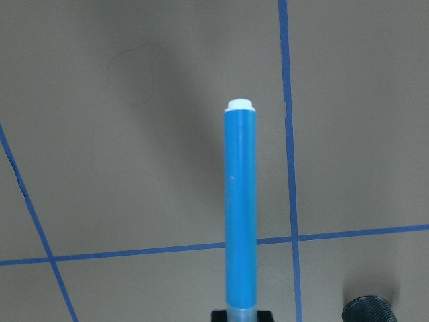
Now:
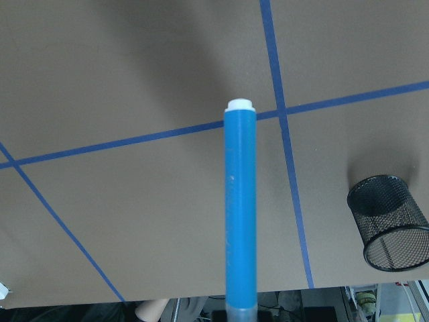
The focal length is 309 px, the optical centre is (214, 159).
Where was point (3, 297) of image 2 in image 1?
out of view
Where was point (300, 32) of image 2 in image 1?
[314, 186]
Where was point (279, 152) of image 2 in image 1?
[289, 270]
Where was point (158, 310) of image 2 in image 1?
out of view
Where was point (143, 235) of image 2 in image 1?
out of view
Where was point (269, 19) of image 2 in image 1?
[293, 175]
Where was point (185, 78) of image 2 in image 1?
[223, 207]
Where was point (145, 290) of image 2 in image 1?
out of view
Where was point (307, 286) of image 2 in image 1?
out of view
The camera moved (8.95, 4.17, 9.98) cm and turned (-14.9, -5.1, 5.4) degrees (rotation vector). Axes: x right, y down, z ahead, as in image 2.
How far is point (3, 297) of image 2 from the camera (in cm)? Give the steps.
Same point in image 1: out of view, so can't triangulate
Depth by eye ≈ 67.7 cm
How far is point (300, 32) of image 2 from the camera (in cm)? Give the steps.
Same point in image 1: (314, 186)
Lens distortion: small
Corrected for the turn = (314, 186) rotated by (14.9, 5.1, -5.4) degrees = (346, 93)
Disparity in y = 93 - 32 = 61 px
Pixels from centre = 93 - 159 = -66 px
Depth = (focal length * move down - pixels from centre * move ahead) / disparity = (309 * 4.17 - (-66) * 9.98) / 61 = (1288.53 - (-658.68)) / 61 = 1947.21 / 61 = 31.9 cm
